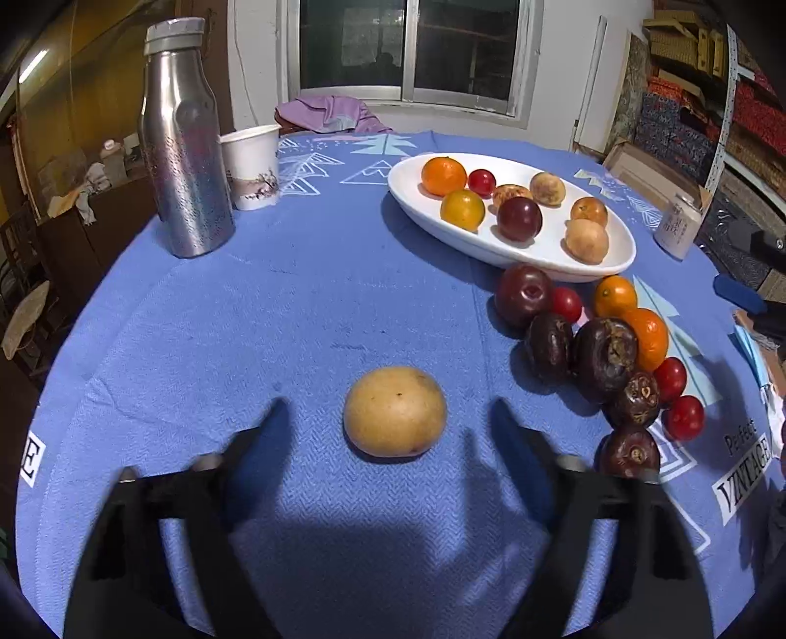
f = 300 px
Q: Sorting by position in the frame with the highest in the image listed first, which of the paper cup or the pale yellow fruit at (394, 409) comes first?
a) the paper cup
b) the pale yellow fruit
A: a)
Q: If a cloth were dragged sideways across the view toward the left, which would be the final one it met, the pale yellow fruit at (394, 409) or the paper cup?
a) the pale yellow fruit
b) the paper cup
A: b)
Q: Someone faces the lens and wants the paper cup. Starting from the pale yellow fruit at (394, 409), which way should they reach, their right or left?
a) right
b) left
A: a)
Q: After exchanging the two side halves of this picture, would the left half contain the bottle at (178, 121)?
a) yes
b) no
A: b)
